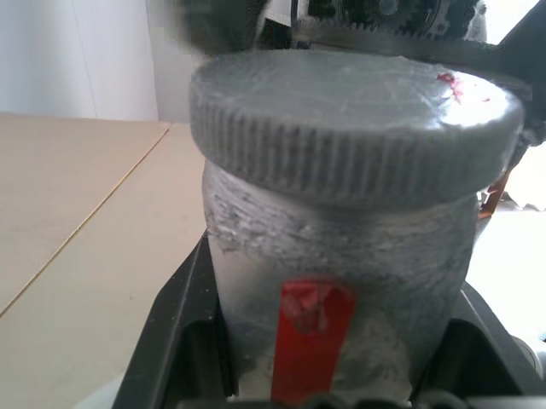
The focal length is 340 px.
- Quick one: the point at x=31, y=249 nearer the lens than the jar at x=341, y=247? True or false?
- False
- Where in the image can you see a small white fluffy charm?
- No small white fluffy charm in this image
